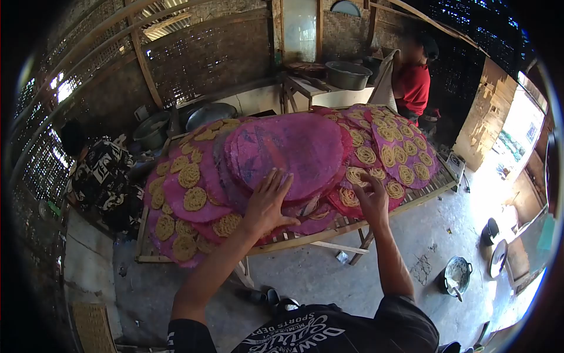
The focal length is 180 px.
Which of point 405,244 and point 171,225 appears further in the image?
point 405,244

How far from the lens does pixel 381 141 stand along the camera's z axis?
1.841ft

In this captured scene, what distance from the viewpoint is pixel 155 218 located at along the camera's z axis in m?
0.451

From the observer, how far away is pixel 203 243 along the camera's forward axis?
0.415m

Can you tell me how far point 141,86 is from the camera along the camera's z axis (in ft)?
3.380

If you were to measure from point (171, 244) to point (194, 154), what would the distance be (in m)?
0.299

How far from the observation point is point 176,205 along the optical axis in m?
0.464

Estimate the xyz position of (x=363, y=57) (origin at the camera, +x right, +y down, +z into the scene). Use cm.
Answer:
(99.2, -143.7, 171.8)

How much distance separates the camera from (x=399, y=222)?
1.347 meters

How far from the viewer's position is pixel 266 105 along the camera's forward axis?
176.5cm

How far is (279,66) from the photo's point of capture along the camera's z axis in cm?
153.1

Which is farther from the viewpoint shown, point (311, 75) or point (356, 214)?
point (311, 75)

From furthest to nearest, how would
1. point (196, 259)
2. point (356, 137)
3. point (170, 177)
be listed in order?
point (356, 137)
point (170, 177)
point (196, 259)

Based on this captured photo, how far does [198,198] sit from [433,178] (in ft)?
2.661

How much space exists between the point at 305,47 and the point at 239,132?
1568mm

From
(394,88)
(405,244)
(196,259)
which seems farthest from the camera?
(405,244)

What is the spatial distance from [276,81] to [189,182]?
4.798 feet

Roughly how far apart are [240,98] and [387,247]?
5.554ft

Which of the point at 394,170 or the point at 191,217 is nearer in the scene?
the point at 191,217

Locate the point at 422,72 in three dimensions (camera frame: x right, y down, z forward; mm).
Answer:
(844, -612, 714)

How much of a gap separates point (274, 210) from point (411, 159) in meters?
0.553

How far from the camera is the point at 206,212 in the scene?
454 millimetres

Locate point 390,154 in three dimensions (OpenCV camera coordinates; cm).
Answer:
(37.7, -6.9, 54.8)
